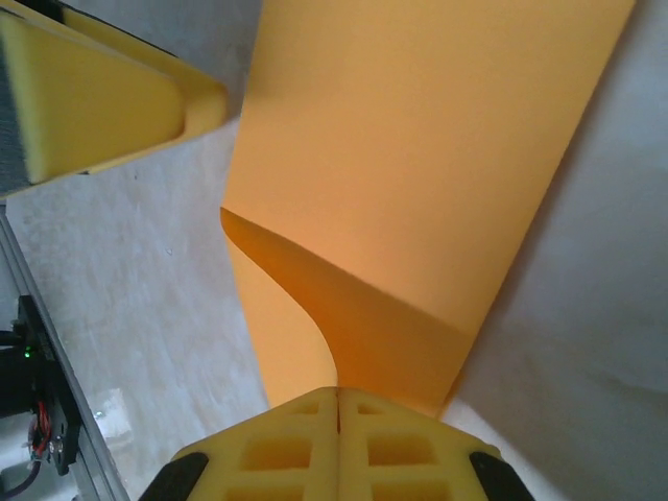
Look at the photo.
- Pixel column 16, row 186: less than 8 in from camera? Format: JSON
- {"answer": true}
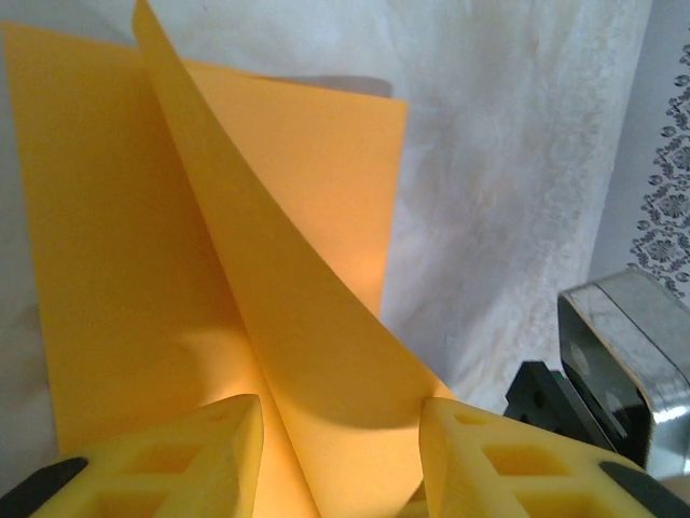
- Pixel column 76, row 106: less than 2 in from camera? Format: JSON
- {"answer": false}
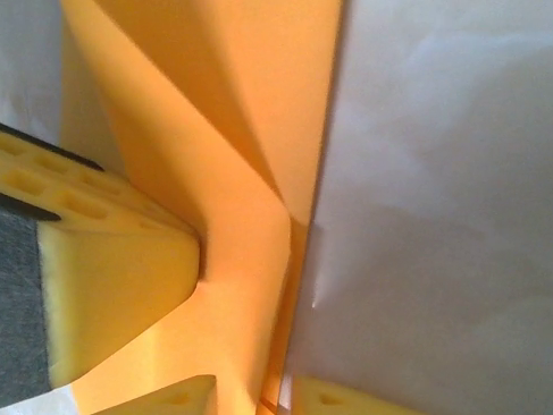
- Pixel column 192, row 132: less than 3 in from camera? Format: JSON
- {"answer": false}
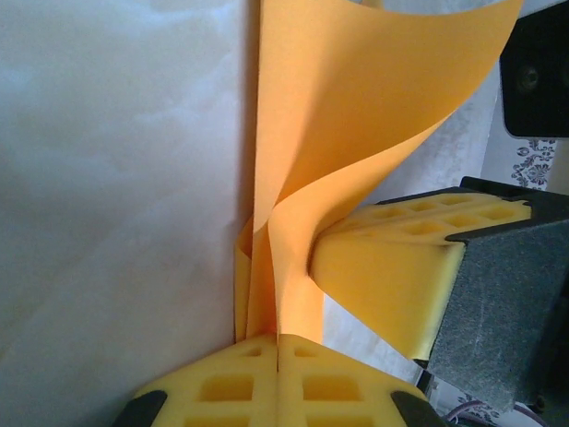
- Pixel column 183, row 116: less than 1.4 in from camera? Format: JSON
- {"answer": false}
